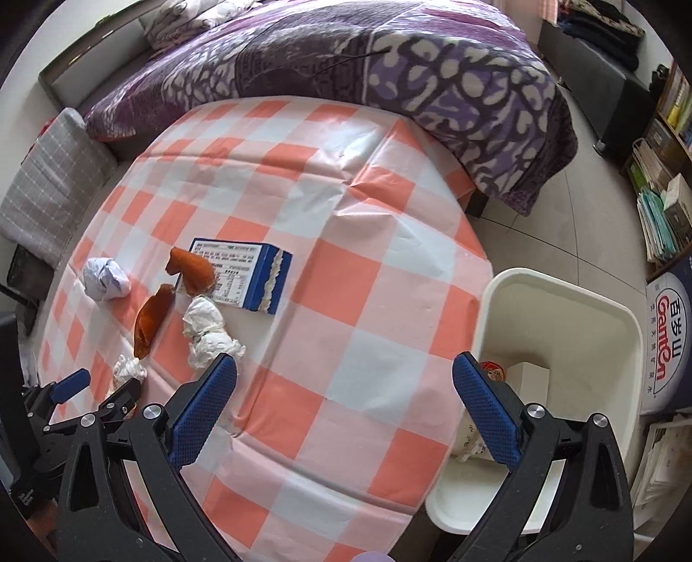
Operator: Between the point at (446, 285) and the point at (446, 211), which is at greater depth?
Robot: the point at (446, 211)
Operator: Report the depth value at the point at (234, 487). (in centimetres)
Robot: 15.4 centimetres
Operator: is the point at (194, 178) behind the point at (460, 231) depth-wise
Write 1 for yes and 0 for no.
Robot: 1
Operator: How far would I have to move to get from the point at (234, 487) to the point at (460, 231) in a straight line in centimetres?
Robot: 31.3 centimetres
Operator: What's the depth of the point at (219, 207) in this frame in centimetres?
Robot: 26.6 centimetres
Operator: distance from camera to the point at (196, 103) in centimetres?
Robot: 44.1 centimetres
